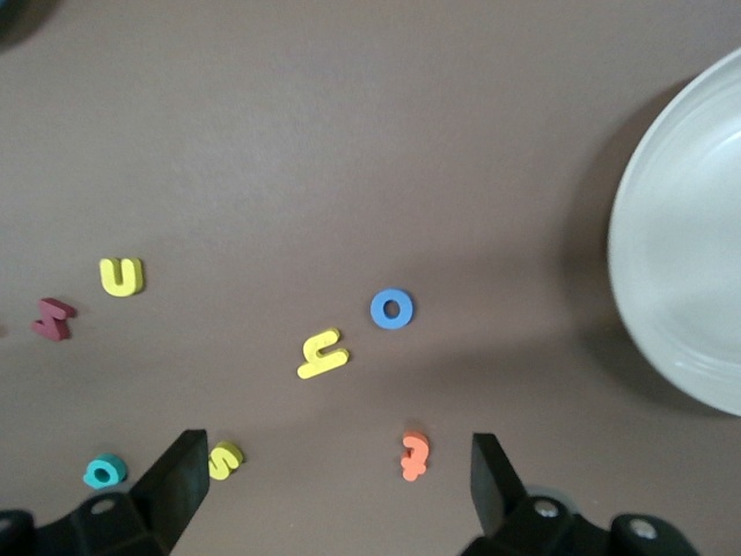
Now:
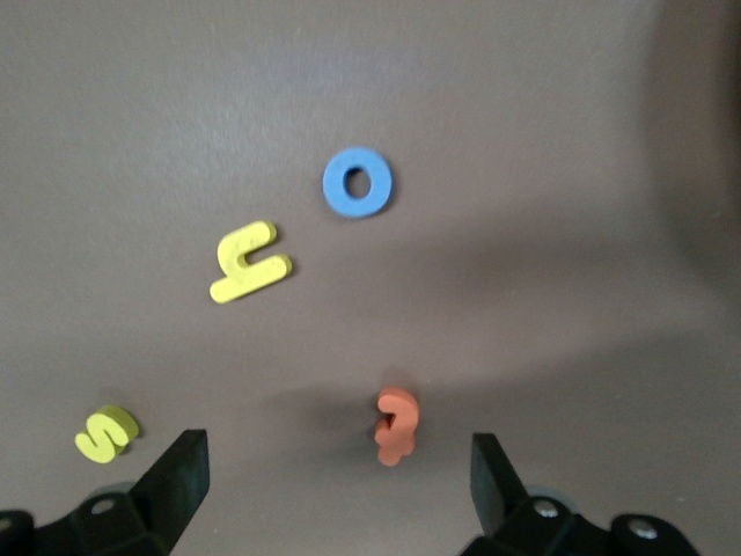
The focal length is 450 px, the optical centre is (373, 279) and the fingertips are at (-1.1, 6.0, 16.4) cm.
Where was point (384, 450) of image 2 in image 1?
[406, 470]
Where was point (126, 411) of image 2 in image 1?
[235, 445]
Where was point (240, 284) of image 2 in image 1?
[317, 367]
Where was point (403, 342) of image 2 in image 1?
[419, 403]
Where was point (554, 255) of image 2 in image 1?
[512, 357]
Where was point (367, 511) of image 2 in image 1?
[395, 510]
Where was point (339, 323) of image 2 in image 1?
[379, 391]
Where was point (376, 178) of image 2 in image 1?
[403, 307]
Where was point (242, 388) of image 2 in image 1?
[314, 431]
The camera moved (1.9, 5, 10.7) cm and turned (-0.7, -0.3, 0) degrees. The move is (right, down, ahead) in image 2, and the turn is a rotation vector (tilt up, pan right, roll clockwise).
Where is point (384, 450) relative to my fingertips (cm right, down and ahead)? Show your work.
Same point in image 1: (406, 470)
Lens distortion: small, but the point shifts too little to triangulate reliably
Depth by eye ≈ 18.2 cm
Right of the camera = (x − centre x) × depth / focal length = (384 − 373) × 18.2 / 450 = 0.4 cm
Down from the camera = (y − centre y) × depth / focal length = (450 − 279) × 18.2 / 450 = 6.9 cm
Offset = (right, down, depth) − fingertips = (0.4, 6.9, 18.2) − (-1.1, 6.0, 16.4) = (1.5, 0.9, 1.8) cm
Is that point where the fingertips would close? no
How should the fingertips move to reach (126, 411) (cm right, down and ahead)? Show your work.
Same point in image 1: (235, 445)
Lens distortion: small
With the camera's turn undone = (235, 445) rotated by (0.7, 0.3, 0) degrees = (238, 439)
Disparity in x = 238 − 126 = 112 px
Pixels from centre = 238 − 373 = -135 px
Depth = (focal length × move right − pixels from centre × move ahead) / disparity = (450 × 1.9 − (-135) × 10.7) / 112 = (855 − (-1444.5)) / 112 = 2299.5 / 112 = 20.5 cm
Right of the camera ≈ -11.4 cm
Down from the camera ≈ 6.1 cm
Offset = (right, down, depth) − fingertips = (-11.4, 6.1, 20.5) − (-1.1, 6.0, 16.4) = (-10.3, 0.1, 4.1) cm
Is that point where the fingertips would close? no
